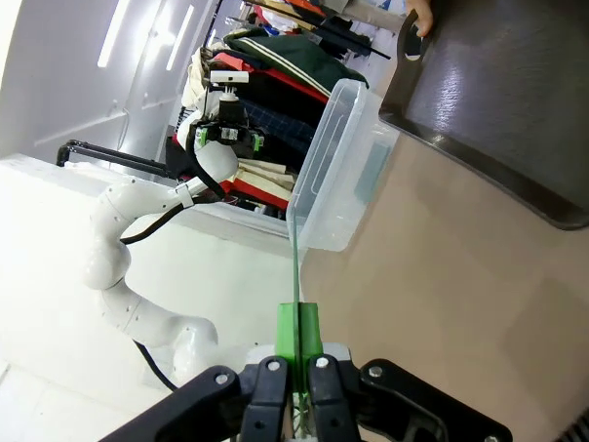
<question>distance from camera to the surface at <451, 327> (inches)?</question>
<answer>About 13.2 in.</answer>
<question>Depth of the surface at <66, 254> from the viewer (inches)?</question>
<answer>About 71.9 in.</answer>
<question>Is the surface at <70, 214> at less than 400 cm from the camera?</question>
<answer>Yes.</answer>
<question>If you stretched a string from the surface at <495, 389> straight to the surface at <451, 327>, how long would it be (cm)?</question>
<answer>About 9.5 cm.</answer>
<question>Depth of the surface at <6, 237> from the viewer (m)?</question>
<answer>About 1.738 m.</answer>
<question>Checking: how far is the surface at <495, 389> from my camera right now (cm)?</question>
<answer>About 24.7 cm.</answer>
